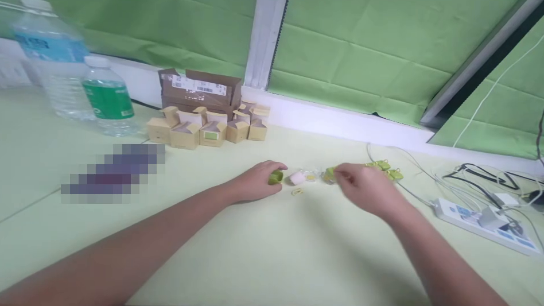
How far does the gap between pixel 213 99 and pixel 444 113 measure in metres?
0.894

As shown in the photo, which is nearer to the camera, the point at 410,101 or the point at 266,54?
the point at 266,54

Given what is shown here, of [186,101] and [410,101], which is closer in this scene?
[186,101]

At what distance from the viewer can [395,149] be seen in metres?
0.693

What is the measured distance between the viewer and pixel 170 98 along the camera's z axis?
0.529 metres

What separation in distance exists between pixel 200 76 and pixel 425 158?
3.038 ft

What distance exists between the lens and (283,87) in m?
0.681

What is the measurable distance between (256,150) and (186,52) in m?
0.548

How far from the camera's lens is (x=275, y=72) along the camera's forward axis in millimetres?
652

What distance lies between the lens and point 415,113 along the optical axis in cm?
67.8

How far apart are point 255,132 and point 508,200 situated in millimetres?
920

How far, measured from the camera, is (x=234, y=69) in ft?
2.245

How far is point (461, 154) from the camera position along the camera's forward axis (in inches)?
27.22

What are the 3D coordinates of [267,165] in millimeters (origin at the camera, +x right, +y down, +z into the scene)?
(-6, 36, 423)

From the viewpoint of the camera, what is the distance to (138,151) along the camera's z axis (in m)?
0.472

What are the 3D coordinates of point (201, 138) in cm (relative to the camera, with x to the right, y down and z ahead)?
(-18.0, -5.3, 54.1)

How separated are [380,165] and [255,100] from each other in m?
0.546

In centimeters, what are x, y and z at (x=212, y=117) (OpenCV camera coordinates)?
(-15.5, -13.0, 53.5)

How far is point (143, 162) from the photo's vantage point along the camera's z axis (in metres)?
0.484

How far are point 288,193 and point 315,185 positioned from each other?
75 millimetres

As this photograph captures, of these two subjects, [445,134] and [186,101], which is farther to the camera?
[445,134]
